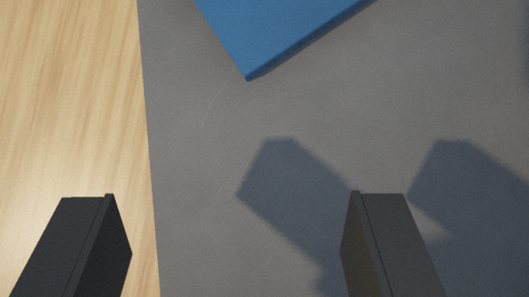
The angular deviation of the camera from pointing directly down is 4°.
